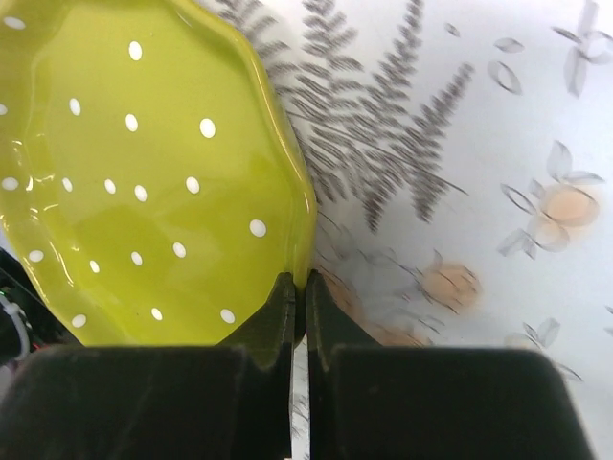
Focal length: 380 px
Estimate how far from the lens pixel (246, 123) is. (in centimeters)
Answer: About 13.6 centimetres from the camera.
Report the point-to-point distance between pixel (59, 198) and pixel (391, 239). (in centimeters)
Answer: Just about 19.1 centimetres.
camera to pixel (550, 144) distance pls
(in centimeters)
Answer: I'd estimate 10.6 centimetres.
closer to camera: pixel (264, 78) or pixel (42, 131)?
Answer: Looks like pixel (264, 78).
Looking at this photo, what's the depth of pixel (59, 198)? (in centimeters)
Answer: The depth is 21.4 centimetres.
